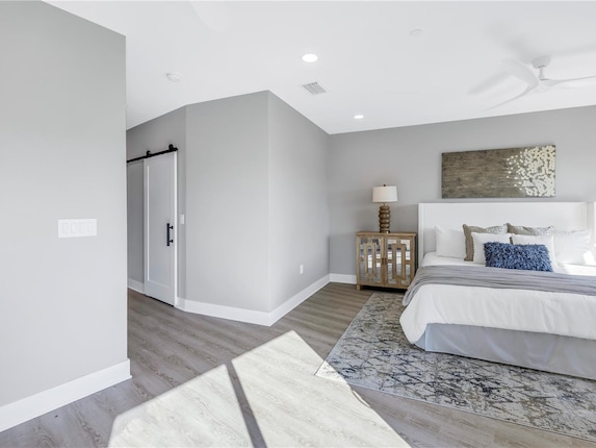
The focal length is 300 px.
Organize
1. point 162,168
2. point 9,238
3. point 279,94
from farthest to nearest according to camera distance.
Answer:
point 162,168
point 279,94
point 9,238

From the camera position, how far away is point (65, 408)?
195 centimetres

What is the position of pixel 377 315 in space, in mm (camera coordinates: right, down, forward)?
(956, 1096, 3556)

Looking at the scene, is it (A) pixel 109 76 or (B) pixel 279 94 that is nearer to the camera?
(A) pixel 109 76

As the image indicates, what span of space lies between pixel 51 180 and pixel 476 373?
3.28 m

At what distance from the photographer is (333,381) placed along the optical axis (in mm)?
2197

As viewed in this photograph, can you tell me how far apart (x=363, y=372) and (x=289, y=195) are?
7.29ft

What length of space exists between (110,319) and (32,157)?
1.18 metres

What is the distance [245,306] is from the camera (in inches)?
136

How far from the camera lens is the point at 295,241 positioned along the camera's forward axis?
398cm

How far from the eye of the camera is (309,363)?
2.47 metres

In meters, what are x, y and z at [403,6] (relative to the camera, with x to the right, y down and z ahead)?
(0.69, -1.42, 1.93)

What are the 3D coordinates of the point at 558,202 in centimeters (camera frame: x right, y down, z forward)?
(345, -28, 383)

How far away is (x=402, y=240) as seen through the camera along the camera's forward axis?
4394 mm

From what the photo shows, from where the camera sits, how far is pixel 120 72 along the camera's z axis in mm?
2252

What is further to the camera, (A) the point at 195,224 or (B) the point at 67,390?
(A) the point at 195,224

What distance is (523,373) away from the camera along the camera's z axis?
2.24 metres

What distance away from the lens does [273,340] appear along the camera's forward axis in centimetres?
293

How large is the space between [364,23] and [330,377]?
2.60 meters

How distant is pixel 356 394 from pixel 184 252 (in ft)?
8.75

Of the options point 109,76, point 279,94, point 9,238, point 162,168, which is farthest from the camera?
point 162,168

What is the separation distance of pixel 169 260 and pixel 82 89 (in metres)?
2.39
